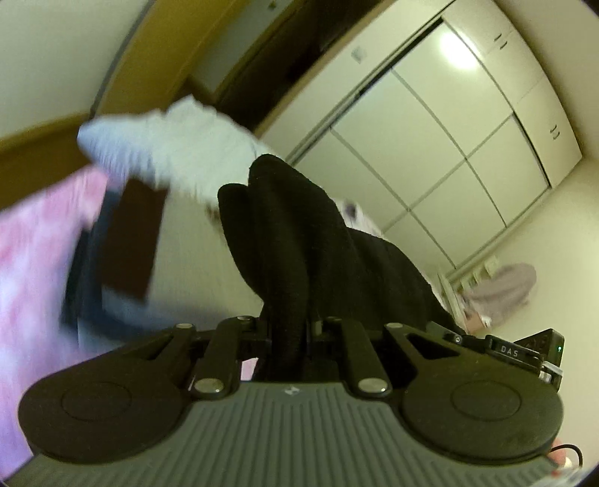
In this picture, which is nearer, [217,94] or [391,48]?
[391,48]

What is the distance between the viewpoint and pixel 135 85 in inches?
52.00

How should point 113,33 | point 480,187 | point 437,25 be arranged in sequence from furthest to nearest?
point 480,187 > point 437,25 > point 113,33

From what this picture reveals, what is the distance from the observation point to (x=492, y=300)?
170.1cm

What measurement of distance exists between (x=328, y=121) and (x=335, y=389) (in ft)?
6.551

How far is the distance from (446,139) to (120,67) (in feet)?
7.158

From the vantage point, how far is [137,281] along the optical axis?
30.1 centimetres

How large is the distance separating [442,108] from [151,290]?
6.737 feet

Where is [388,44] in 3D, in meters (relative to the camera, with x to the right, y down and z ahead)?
(0.652, -1.294, 1.461)

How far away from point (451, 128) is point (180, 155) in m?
1.866

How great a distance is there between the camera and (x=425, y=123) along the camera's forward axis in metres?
1.704

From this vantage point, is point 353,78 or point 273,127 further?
point 273,127

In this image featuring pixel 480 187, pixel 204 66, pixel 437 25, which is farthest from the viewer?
pixel 204 66

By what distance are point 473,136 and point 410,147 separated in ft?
1.723

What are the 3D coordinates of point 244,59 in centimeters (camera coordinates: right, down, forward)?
(-51.8, -189.4, 250.1)

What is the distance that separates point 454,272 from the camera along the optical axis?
219.8 centimetres

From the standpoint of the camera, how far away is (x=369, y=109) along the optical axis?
1.748 metres

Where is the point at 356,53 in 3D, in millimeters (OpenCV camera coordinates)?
(439, -1244, 1551)

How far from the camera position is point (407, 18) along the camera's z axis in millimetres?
1327

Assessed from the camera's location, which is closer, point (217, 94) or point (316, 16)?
point (316, 16)

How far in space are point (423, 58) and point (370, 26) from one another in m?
0.426

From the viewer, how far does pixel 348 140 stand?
188.1 cm

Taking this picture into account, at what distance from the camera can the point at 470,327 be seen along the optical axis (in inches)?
63.83
